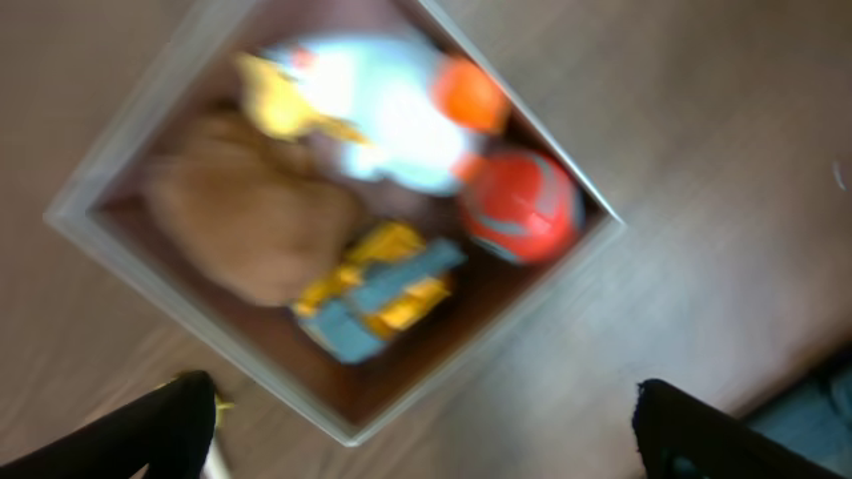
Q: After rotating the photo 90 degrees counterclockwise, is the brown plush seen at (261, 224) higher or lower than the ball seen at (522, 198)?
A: lower
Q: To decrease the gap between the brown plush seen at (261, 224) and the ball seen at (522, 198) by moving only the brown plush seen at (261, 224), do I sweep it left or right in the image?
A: right
